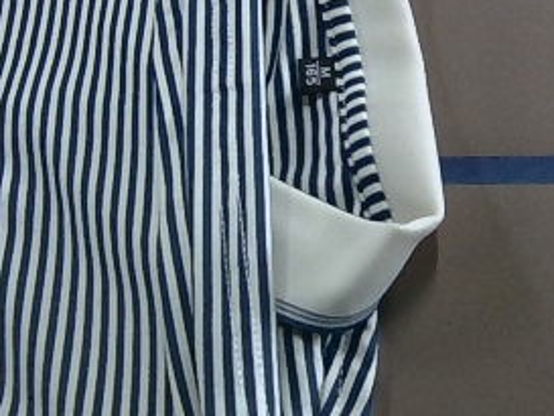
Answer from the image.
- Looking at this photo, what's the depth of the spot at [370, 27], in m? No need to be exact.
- 0.34 meters
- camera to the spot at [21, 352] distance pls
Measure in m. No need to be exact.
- 0.34 meters
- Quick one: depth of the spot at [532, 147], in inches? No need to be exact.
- 12 inches
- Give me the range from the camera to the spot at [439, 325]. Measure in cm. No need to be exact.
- 30 centimeters
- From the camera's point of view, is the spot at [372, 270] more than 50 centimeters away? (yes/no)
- no
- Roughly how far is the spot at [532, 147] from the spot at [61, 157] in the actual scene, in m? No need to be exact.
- 0.17 meters
